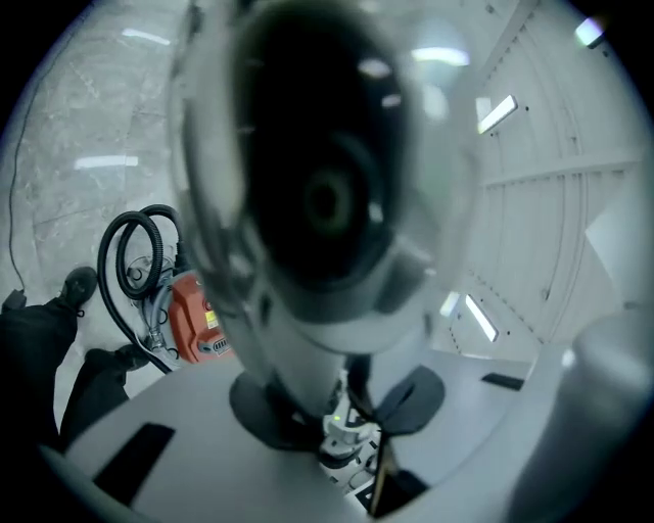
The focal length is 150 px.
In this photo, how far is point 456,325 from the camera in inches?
119.97

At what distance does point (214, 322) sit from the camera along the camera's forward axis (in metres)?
0.34

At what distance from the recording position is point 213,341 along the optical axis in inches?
12.42

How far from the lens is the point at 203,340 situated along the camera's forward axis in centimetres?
30.0
